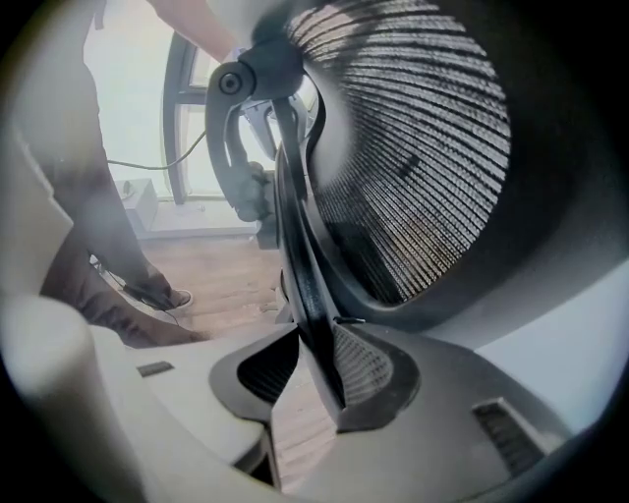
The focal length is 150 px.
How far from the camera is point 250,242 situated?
1.198 m

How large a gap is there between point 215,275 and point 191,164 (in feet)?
3.084

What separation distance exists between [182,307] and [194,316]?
0.097 metres

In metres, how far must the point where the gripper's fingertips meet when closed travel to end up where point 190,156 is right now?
1.492

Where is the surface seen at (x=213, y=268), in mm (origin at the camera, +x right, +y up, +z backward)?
(-739, -131, -947)

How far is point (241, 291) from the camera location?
3.152 ft

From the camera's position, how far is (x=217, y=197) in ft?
3.778

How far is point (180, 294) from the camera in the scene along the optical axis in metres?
0.725

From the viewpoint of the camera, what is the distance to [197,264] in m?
0.900

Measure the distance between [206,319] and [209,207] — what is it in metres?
0.903

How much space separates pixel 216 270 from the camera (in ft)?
3.123

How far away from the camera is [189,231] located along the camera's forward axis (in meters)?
0.931

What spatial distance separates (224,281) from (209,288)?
0.112 metres

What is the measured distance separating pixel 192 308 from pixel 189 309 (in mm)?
21

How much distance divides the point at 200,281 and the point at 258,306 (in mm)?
447

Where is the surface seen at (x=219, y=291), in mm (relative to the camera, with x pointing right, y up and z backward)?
(-655, -278, -889)

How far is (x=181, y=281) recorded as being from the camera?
0.789 metres

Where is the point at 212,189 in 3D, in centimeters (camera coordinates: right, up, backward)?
(-95.1, 56.8, -115.1)

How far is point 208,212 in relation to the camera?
107.2cm
